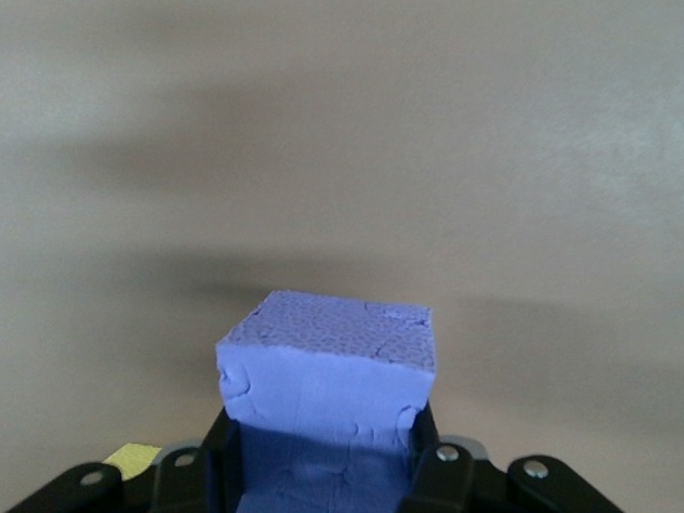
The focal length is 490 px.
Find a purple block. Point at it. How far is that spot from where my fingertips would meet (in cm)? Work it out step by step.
Where the fingertips would meet: at (328, 408), depth ≈ 16.4 cm
Purple block: at (328, 377), depth ≈ 12.8 cm
Ahead = object depth − fingertip depth = 12.8 − 16.4 = -3.6 cm
Right of the fingertips ≈ 0.2 cm
Down from the fingertips ≈ -2.1 cm
Straight-line distance = √(ahead² + right² + down²) = √((-3.6)² + 0.2² + (-2.1)²) = 4.2 cm
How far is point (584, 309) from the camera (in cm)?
30.2
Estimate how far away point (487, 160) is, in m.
0.31
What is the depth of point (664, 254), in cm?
29.3
